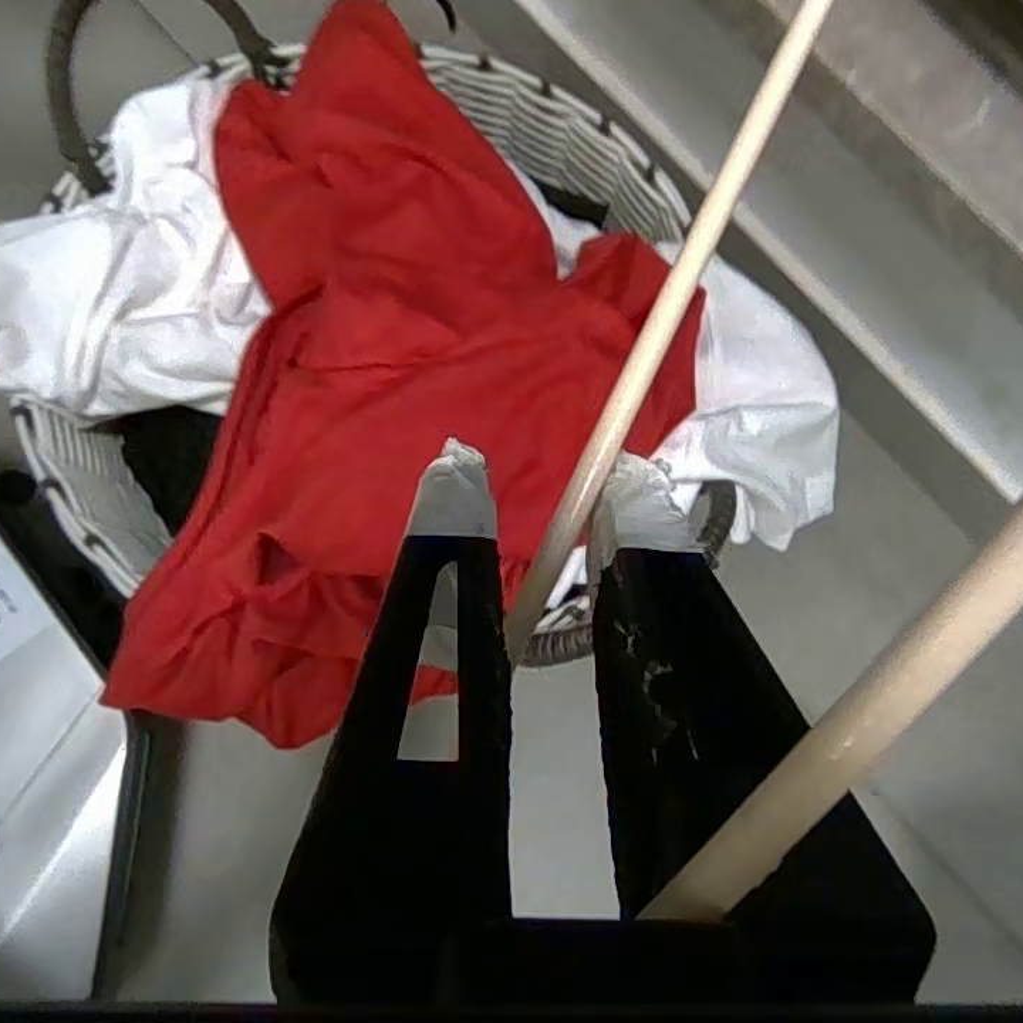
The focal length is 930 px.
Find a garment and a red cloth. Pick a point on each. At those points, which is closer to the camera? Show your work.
Garment: at (101, 307), depth ≈ 45.3 cm
Red cloth: at (431, 343), depth ≈ 40.1 cm
Compare the depths: 40.1 < 45.3
Closer: red cloth
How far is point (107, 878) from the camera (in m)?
0.49
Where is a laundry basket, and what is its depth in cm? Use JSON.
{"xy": [556, 137], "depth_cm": 53.1}
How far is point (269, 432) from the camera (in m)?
0.40
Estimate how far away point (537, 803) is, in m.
0.74
